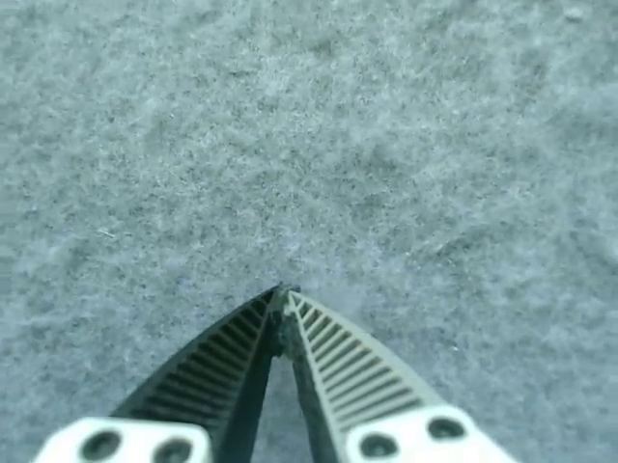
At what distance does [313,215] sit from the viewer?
0.142m

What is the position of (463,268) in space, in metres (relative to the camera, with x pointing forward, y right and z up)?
(0.137, 0.049, -0.012)

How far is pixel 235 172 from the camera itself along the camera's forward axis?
146mm

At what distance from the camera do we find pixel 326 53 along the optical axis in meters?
0.148

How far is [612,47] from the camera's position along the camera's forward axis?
14.2cm

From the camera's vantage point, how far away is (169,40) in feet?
0.501

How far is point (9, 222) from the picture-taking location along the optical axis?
149mm

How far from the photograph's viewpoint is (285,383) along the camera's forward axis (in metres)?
0.135

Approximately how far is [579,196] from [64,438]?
0.148 m

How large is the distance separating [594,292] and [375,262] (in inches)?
2.64

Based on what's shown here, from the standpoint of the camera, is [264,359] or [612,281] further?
[612,281]

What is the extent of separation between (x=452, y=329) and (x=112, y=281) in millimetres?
110

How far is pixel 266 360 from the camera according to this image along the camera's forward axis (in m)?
0.113

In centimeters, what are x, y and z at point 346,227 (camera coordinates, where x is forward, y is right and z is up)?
(14.1, 1.2, 0.1)

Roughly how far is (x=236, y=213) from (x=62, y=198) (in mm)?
60

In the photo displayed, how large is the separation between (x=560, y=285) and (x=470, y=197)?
0.125 ft

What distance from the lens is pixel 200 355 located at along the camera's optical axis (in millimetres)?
100

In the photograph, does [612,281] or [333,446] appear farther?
[612,281]

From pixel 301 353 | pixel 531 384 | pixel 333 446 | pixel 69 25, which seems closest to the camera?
pixel 333 446

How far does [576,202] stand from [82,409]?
0.170 metres

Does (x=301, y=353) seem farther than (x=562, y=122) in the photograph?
No

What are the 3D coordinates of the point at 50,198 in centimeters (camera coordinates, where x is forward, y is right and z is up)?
(14.9, -8.8, 1.1)

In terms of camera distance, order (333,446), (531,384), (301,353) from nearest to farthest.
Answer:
(333,446), (301,353), (531,384)
